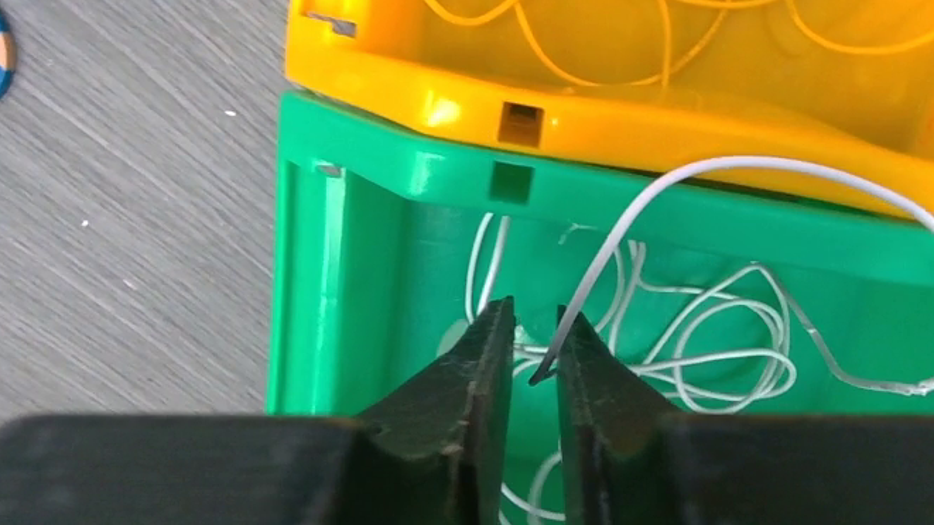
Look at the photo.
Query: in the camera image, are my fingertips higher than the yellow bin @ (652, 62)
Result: no
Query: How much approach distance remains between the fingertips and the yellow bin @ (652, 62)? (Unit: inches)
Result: approx. 2.6 in
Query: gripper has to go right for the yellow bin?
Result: yes
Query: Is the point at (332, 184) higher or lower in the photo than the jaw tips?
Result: higher
